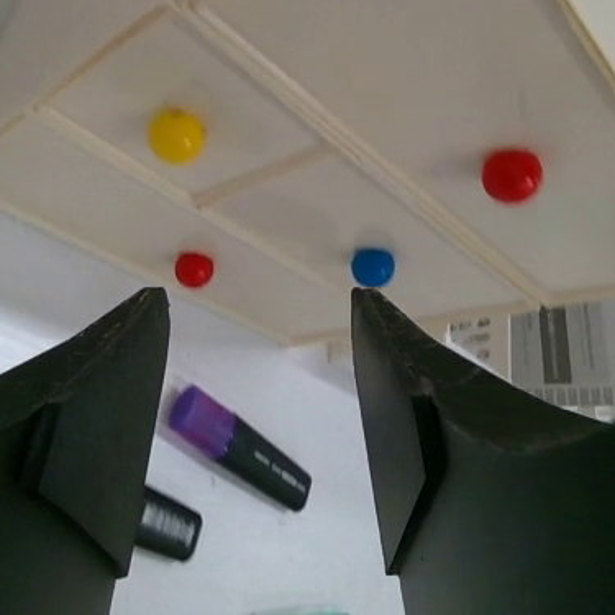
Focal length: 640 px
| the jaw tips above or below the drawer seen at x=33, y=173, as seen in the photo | below |
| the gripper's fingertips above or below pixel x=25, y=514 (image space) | above |
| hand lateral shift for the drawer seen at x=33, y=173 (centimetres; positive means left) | +9.2 |
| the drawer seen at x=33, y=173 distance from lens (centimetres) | 25.6 |
